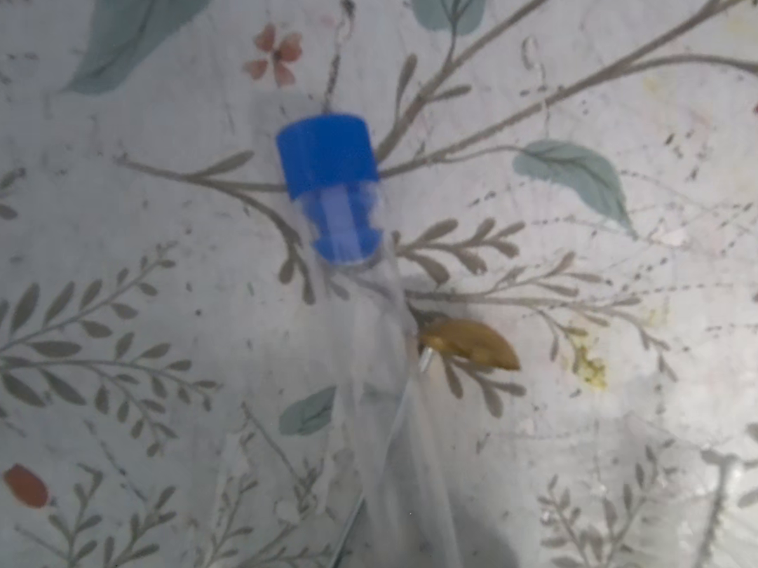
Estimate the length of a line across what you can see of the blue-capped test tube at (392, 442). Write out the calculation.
True size ≈ 1.6 cm
Opposite edges: (353, 451), (433, 433)
Size in the image = √((433 - 353)² + (451 - 433)²) = 82 px
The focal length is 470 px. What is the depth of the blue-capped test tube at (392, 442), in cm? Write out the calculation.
Distance from the camera = focal length × true size / size in the image = 470 × 1.6 / 82 = 9.2 cm
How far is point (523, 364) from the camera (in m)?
0.10
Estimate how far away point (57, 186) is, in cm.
9.0
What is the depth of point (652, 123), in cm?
9.2
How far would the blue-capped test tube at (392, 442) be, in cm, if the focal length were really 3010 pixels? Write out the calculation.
Distance from the camera = focal length × true size / size in the image = 3010 × 1.6 / 82 = 58.7 cm
